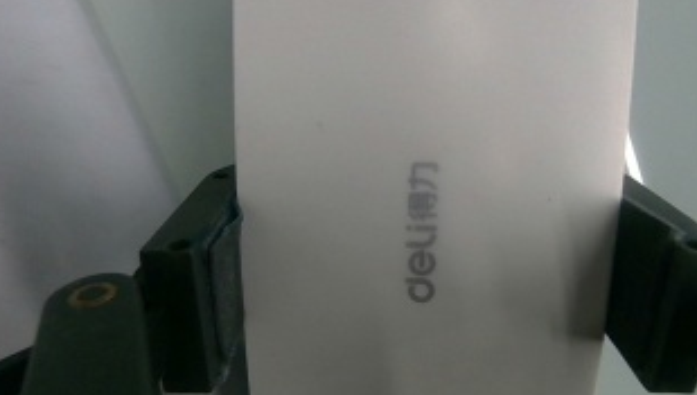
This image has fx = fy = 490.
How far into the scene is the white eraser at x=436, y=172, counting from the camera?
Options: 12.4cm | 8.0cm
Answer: 8.0cm
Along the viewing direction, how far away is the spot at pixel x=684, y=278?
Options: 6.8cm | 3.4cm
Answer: 6.8cm
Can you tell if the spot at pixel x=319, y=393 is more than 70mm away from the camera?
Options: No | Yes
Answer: Yes
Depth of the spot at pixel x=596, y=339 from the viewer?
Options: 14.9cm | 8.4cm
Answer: 8.4cm
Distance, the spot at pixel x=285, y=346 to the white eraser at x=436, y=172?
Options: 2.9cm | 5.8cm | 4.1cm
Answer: 4.1cm
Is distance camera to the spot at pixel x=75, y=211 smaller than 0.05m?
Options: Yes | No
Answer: No
